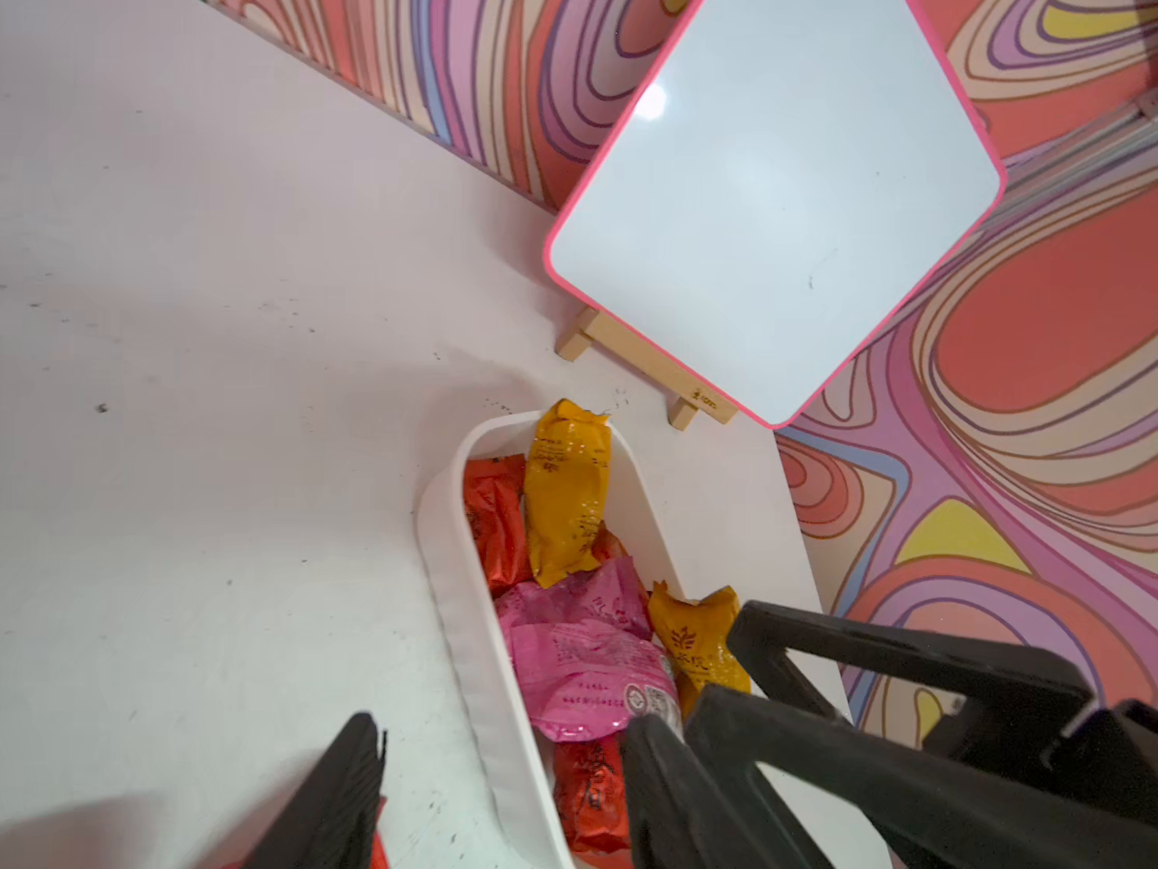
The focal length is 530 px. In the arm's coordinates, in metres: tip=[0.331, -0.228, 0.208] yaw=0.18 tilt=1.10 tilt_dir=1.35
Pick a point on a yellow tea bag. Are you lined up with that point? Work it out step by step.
Yellow tea bag: pixel (570, 448)
Where the gripper would land if lowered vertically: (235, 750)
Offset right in the image: about 0.143 m
Offset up in the image: about 0.153 m
Image right, in the arm's axes = (cos(yaw), sin(yaw)) = (cos(0.18), sin(0.18)) = (0.984, 0.179)
Image up, in the arm's axes = (-sin(yaw), cos(yaw)) = (-0.179, 0.984)
Move = offset right * image right + offset up * image up = 0.143 * (0.984, 0.179) + 0.153 * (-0.179, 0.984) = (0.113, 0.176) m
Goal = tip + move = (0.331, -0.228) + (0.113, 0.176) = (0.444, -0.052) m
Length of the move = sqrt(0.113^2 + 0.176^2) = 0.209 m
Lined up (within 0.02 m)? 0.209 >= 0.02, so no
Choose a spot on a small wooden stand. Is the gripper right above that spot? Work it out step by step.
Small wooden stand: pixel (595, 328)
Where the gripper would land if lowered vertically: (235, 750)
Offset right in the image: about 0.195 m
Offset up in the image: about 0.280 m
Image right, in the arm's axes = (cos(yaw), sin(yaw)) = (cos(0.18), sin(0.18)) = (0.984, 0.179)
Image up, in the arm's axes = (-sin(yaw), cos(yaw)) = (-0.179, 0.984)
Move = offset right * image right + offset up * image up = 0.195 * (0.984, 0.179) + 0.280 * (-0.179, 0.984) = (0.142, 0.310) m
Goal = tip + move = (0.331, -0.228) + (0.142, 0.310) = (0.473, 0.082) m
Length of the move = sqrt(0.142^2 + 0.310^2) = 0.341 m
Lined up (within 0.02 m)? 0.341 >= 0.02, so no
